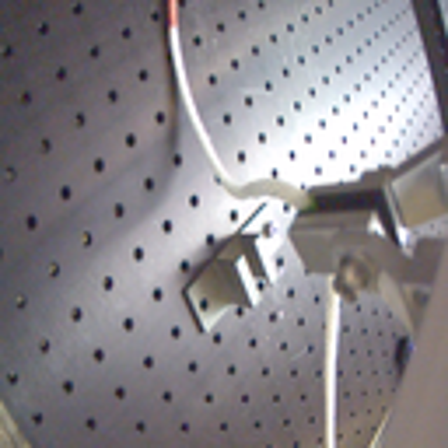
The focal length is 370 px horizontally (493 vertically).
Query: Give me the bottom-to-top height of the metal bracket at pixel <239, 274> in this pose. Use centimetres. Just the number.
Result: 2.8
